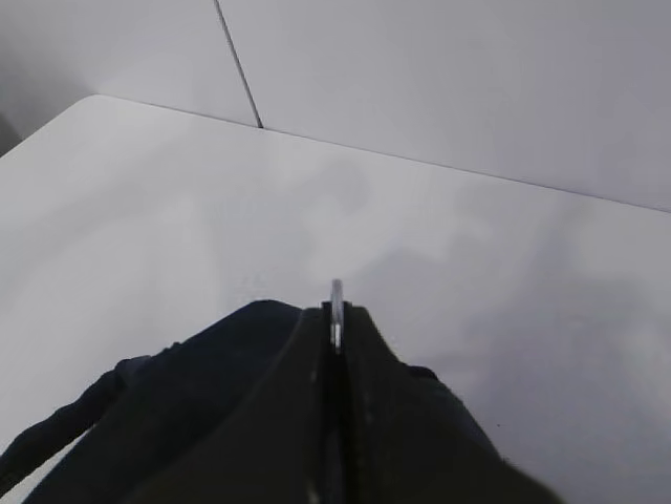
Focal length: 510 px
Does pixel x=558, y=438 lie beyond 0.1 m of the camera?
yep
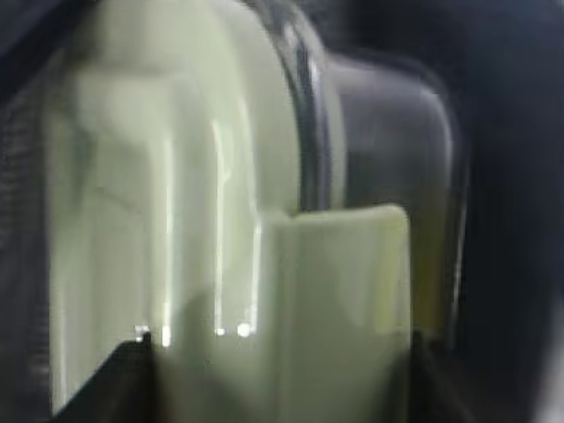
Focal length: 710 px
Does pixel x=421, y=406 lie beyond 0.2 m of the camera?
nope
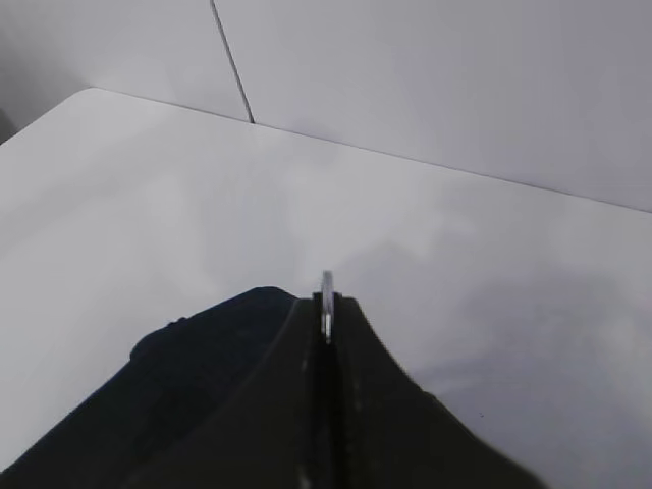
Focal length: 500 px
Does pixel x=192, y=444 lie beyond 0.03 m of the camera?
yep
